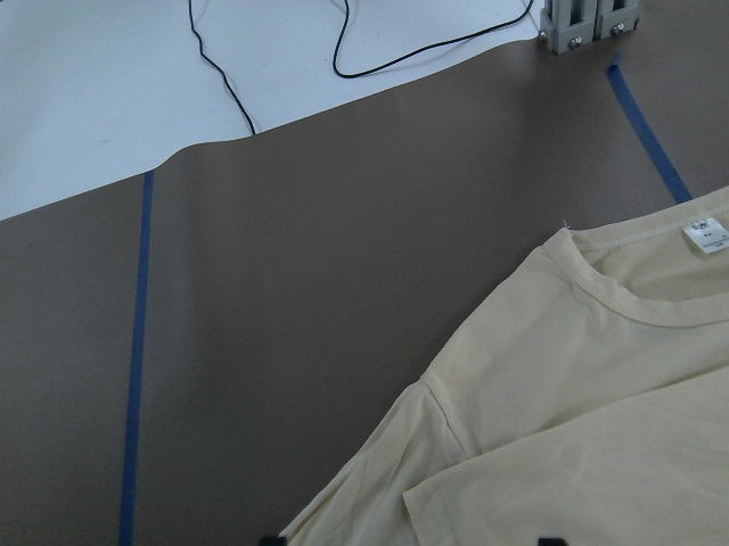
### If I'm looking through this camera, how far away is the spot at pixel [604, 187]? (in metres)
0.358 m

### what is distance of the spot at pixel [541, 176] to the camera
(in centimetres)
37.5 cm

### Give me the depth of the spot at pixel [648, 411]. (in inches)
11.3 in

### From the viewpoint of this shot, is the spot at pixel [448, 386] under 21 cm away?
no

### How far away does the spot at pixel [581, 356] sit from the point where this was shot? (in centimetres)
31.0 cm

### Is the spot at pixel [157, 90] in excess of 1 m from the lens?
no

